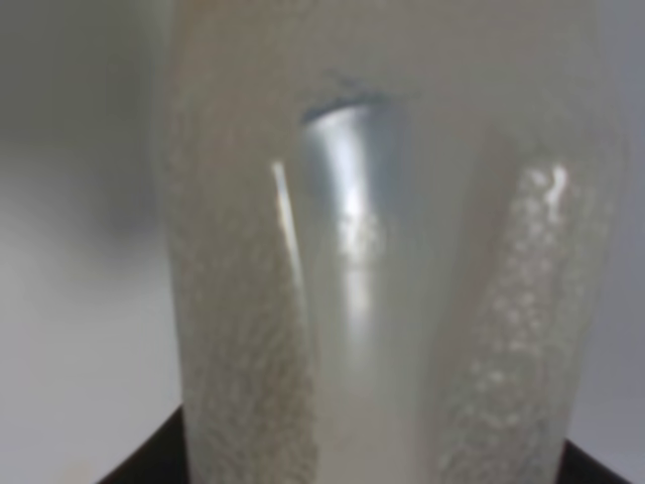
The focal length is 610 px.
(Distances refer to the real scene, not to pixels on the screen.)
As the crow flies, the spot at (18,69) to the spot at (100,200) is 58 millimetres.
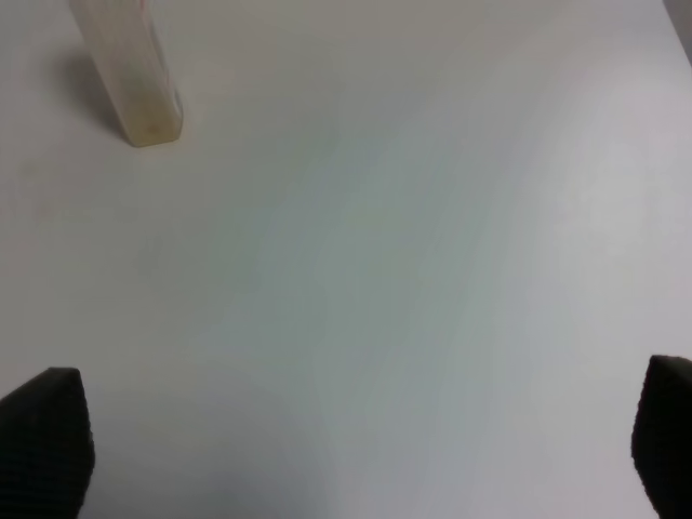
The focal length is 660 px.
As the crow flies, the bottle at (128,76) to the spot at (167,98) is 29 millimetres.
